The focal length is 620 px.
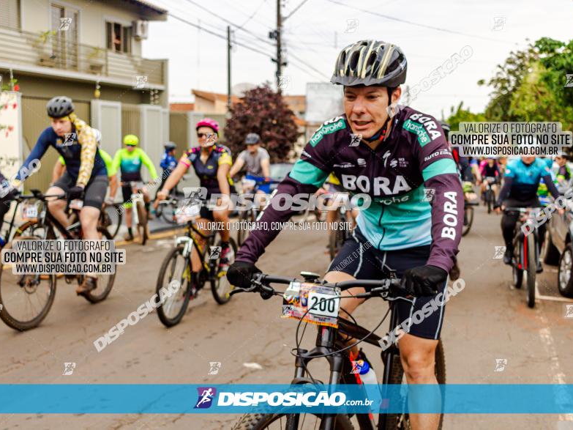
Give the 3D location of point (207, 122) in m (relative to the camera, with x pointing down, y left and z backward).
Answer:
(-1.06, 0.91, -7.18)

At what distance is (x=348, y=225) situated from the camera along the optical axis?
983 cm

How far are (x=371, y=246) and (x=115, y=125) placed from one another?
18.4 m

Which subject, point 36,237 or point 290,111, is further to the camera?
point 290,111

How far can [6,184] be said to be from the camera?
7763mm

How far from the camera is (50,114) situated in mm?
6764

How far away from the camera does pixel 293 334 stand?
6.42 meters

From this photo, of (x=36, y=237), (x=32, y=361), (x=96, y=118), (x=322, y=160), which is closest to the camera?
(x=322, y=160)

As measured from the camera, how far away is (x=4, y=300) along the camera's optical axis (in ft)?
19.8

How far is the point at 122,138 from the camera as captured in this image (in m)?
21.3

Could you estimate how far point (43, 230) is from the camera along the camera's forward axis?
6635 mm

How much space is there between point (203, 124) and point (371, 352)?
3225 millimetres

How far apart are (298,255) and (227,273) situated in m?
8.54

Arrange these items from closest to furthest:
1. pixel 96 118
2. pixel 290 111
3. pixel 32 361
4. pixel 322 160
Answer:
1. pixel 322 160
2. pixel 32 361
3. pixel 96 118
4. pixel 290 111

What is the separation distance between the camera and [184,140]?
27.0 metres

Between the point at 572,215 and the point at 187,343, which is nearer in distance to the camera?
the point at 187,343

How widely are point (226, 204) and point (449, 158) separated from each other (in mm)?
4683

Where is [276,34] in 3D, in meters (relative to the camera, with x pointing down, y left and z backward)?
(-8.05, 0.46, -27.84)

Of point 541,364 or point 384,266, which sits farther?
point 541,364

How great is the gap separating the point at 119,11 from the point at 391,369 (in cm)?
2396

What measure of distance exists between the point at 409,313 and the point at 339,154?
2.82ft

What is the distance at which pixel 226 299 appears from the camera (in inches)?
305

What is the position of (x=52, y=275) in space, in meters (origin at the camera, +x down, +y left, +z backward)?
(0.64, 2.51, -6.69)
